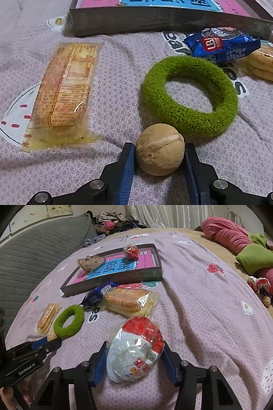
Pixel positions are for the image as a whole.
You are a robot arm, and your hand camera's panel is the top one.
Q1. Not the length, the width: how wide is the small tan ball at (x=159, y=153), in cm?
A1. I'd put it at 3 centimetres.

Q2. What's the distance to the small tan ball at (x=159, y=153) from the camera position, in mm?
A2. Roughly 104 millimetres from the viewpoint.

